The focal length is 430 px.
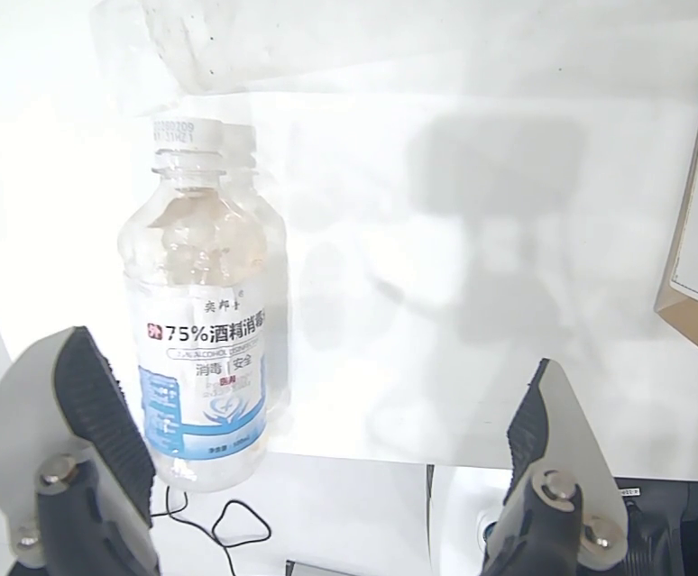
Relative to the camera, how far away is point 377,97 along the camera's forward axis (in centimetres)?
20.0

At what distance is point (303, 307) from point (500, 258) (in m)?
0.10

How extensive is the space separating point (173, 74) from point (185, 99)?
0.038 feet

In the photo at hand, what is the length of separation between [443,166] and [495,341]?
0.09 meters

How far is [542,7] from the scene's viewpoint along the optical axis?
18.2 cm

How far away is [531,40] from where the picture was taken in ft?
0.61

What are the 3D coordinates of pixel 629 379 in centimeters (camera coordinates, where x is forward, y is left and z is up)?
(22.4, -14.5, -4.7)

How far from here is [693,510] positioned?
2.070 feet

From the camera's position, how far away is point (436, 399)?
244 millimetres

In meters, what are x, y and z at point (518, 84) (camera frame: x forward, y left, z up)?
(0.191, -0.070, 0.084)

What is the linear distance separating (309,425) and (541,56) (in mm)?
220

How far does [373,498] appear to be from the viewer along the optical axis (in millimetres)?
1026

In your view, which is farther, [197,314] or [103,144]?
[103,144]

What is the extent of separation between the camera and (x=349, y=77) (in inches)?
7.81

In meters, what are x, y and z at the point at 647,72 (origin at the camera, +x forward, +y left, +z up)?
(0.183, -0.119, 0.086)

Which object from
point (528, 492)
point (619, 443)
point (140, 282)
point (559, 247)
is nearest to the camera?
point (528, 492)

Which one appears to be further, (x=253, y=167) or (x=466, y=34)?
(x=253, y=167)

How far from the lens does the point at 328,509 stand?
105.5cm

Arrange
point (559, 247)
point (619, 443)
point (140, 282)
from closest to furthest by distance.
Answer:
point (140, 282) < point (559, 247) < point (619, 443)

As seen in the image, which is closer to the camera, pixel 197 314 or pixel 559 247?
pixel 197 314

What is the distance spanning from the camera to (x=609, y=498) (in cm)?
8.6

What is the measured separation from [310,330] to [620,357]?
0.528 ft
